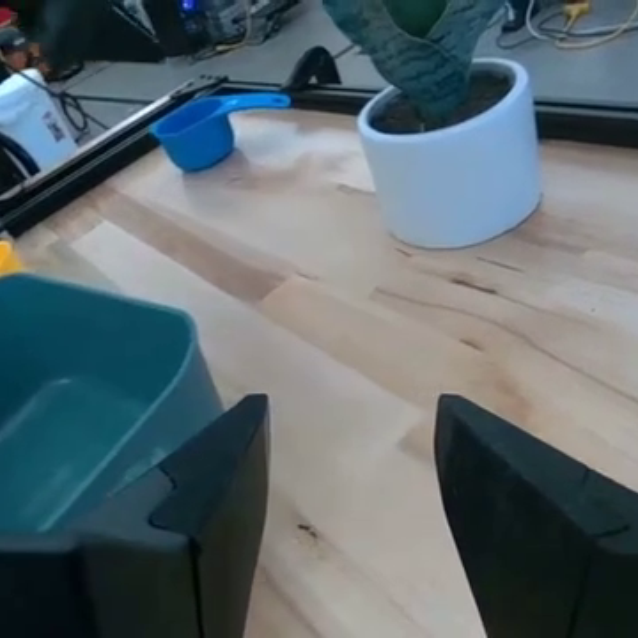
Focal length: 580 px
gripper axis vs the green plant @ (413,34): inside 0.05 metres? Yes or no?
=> no
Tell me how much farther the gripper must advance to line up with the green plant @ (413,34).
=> 0.226 metres
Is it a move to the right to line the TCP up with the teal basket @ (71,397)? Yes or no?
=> no
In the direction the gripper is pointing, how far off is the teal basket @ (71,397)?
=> 0.221 metres
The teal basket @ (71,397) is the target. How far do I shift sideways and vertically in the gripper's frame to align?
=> left: 0.154 metres, down: 0.113 metres
